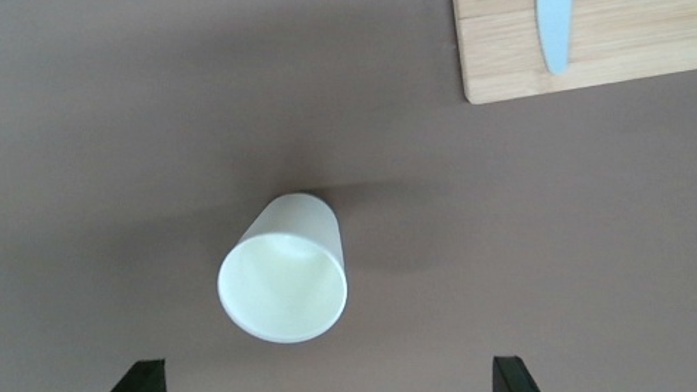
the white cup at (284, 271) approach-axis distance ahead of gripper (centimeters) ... 22.1
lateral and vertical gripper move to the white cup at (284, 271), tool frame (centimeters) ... left by 4.4 / down by 4.0
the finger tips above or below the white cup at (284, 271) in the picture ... below
